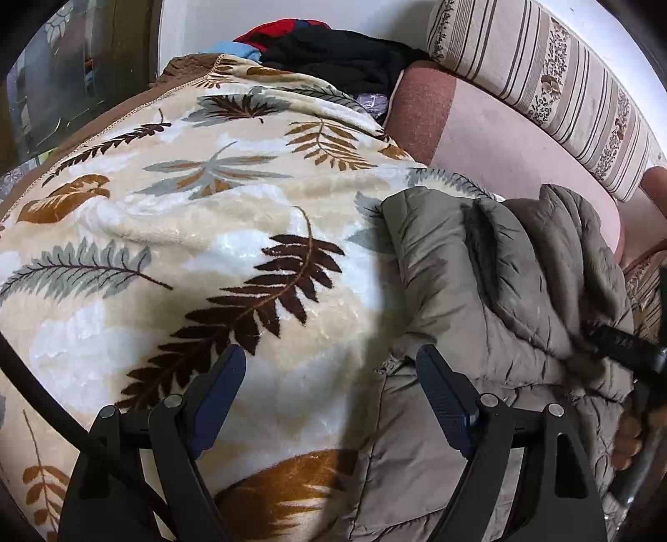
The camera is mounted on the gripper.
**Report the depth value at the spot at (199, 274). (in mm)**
163

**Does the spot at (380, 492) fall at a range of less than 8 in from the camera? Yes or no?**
yes

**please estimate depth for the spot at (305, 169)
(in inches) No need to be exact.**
11

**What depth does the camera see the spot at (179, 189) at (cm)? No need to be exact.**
21

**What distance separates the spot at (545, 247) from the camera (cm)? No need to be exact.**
16

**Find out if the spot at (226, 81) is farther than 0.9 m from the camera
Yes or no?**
no

